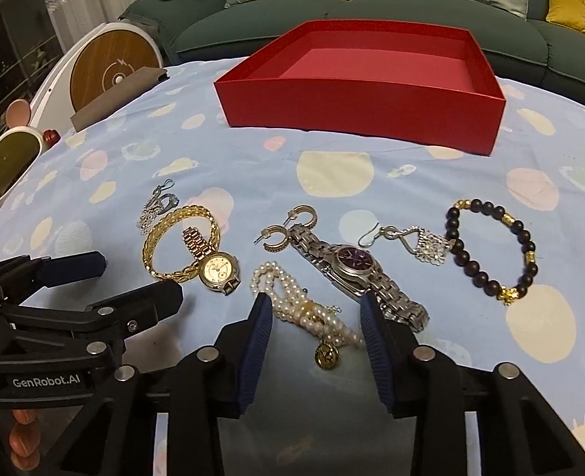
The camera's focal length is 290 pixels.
Q: Need the farther of the spot at pixel column 287, row 239 and the spot at pixel column 215, row 71 from the camera.
A: spot at pixel column 215, row 71
Q: Need the farther of the spot at pixel column 145, row 176 and the spot at pixel column 404, row 52 from the camera.
A: spot at pixel column 404, row 52
Q: Need the farther of the spot at pixel column 457, row 34 and the spot at pixel column 510, row 272 from the camera.
A: spot at pixel column 457, row 34
Q: The spot at pixel column 322, row 366 — depth (inches)?
A: 4.8
Q: What's the straight distance from the spot at pixel column 145, row 176 over to the spot at pixel column 215, row 71 (inches)?
A: 9.4
Q: Could you tell me how far apart the spot at pixel column 404, row 52 and the spot at pixel column 457, row 34 really are (inches)?
A: 3.3
Q: Report the point-to-point distance between the spot at pixel column 322, row 366 and the spot at pixel column 510, row 272. Answer in inches.
A: 4.4
